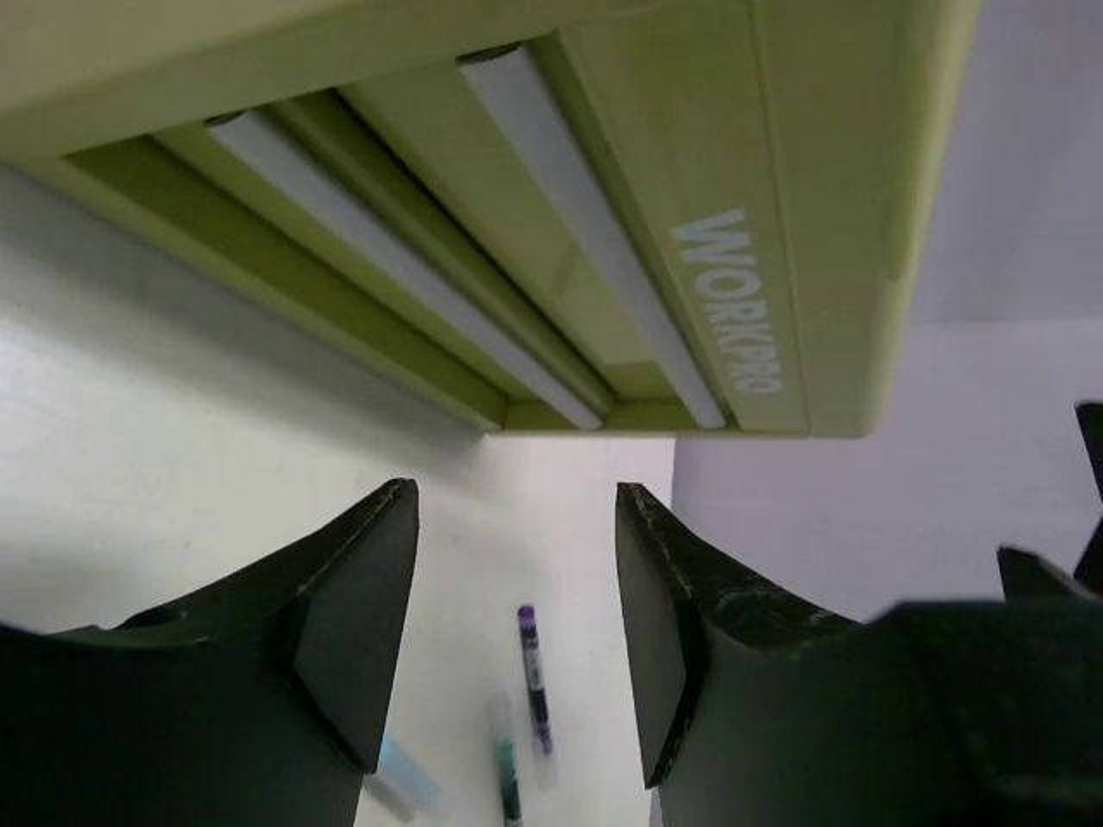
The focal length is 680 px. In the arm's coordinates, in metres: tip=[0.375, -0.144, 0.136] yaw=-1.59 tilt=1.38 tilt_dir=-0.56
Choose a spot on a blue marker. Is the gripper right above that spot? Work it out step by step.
Blue marker: at (407, 779)
Where the gripper would land: (126, 494)
Offset right in the image ≈ 0.155 m
Offset up in the image ≈ -0.134 m
Image right, in the arm's axes = (cos(yaw), sin(yaw)) = (cos(-1.59), sin(-1.59)) = (-0.019, -1.000)
Image up, in the arm's axes = (-sin(yaw), cos(yaw)) = (1.000, -0.019)
Move = offset right * image right + offset up * image up = 0.155 * (-0.019, -1.000) + (-0.134) * (1.000, -0.019) = (-0.137, -0.152) m
New position = tip + move = (0.375, -0.144) + (-0.137, -0.152) = (0.238, -0.296) m
Distance to move = sqrt((-0.137)^2 + (-0.152)^2) = 0.205 m
Lined up (within 0.02 m)? 0.205 >= 0.02, so no
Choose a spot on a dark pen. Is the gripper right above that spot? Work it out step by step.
Dark pen: at (535, 676)
Where the gripper would land: (126, 494)
Offset right in the image ≈ 0.294 m
Offset up in the image ≈ -0.118 m
Image right, in the arm's axes = (cos(yaw), sin(yaw)) = (cos(-1.59), sin(-1.59)) = (-0.019, -1.000)
Image up, in the arm's axes = (-sin(yaw), cos(yaw)) = (1.000, -0.019)
Move = offset right * image right + offset up * image up = 0.294 * (-0.019, -1.000) + (-0.118) * (1.000, -0.019) = (-0.124, -0.292) m
New position = tip + move = (0.375, -0.144) + (-0.124, -0.292) = (0.251, -0.436) m
Distance to move = sqrt((-0.124)^2 + (-0.292)^2) = 0.317 m
Lined up (within 0.02 m)? 0.317 >= 0.02, so no
